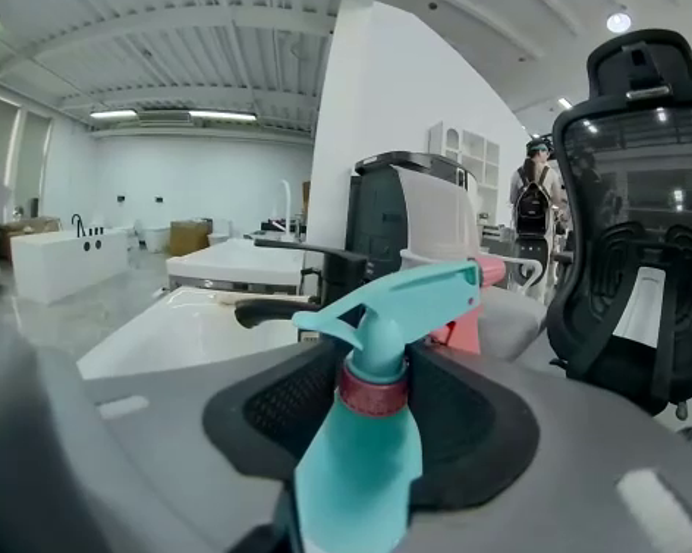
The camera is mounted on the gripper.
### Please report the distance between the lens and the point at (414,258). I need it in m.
Looks like 0.635 metres.

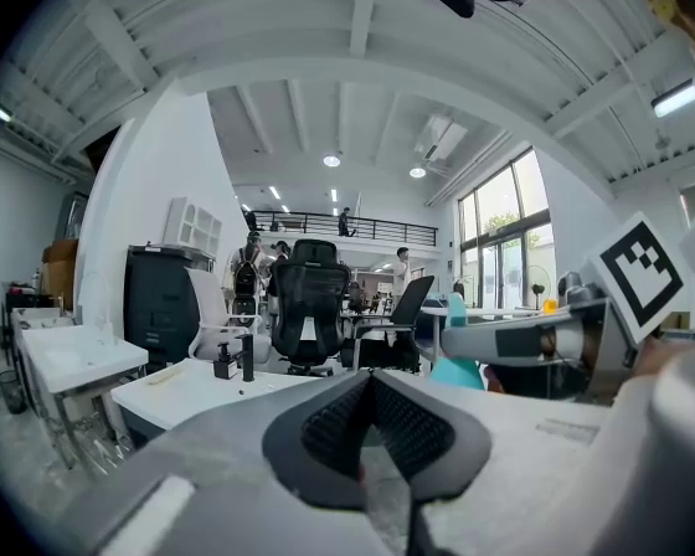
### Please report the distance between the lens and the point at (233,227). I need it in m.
Looks like 3.603 metres.

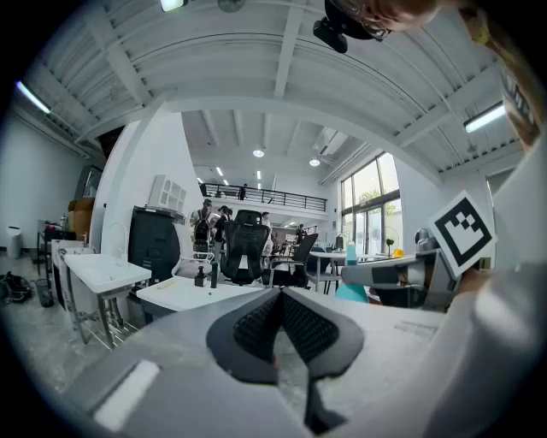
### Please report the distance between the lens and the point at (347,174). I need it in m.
Looks like 5.455 metres.

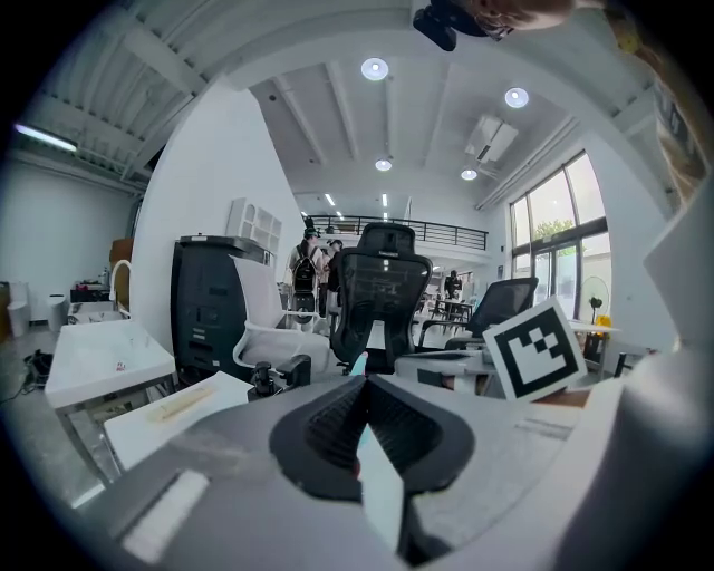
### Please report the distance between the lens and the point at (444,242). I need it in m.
Looks like 5.246 metres.

